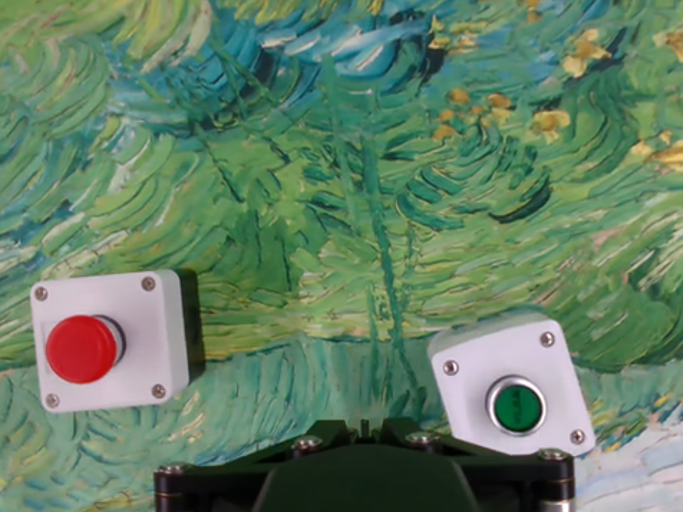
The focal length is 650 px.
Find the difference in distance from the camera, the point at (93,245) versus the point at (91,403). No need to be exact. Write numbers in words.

seven centimetres

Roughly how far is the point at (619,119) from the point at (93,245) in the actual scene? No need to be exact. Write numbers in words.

thirty-five centimetres

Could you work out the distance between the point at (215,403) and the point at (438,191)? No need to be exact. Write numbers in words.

twenty centimetres

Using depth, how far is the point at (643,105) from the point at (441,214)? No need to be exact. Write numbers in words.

fourteen centimetres

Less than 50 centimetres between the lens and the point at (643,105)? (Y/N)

Y

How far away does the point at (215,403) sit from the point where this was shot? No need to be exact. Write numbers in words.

forty-two centimetres

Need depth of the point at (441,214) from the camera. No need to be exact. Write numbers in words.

forty-one centimetres

